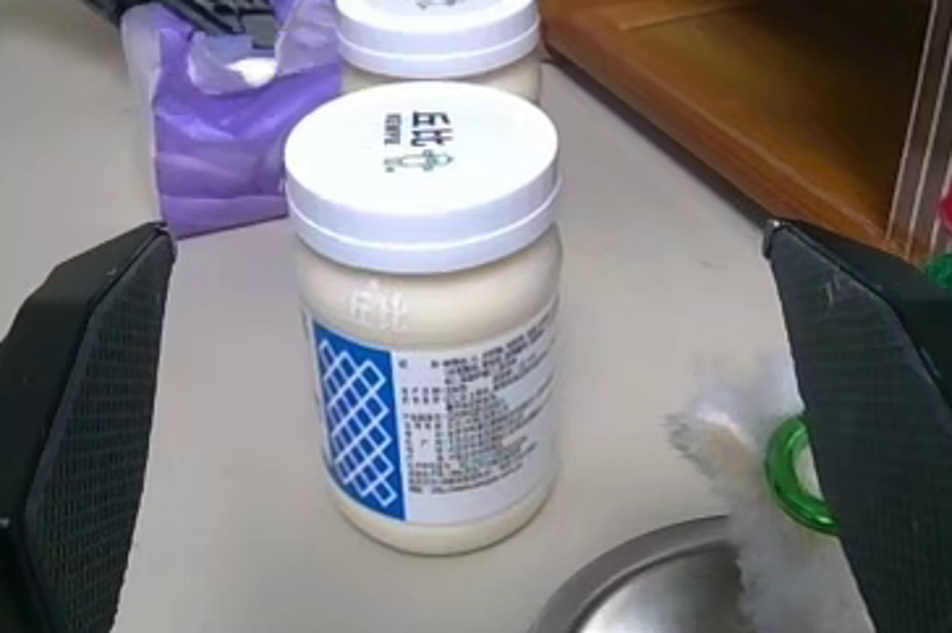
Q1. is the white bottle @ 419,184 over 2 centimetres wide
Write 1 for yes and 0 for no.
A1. 1

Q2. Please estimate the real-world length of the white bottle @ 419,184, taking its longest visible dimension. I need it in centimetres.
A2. Approximately 10.6 centimetres.

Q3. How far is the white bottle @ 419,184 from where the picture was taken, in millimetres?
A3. Approximately 200 millimetres.

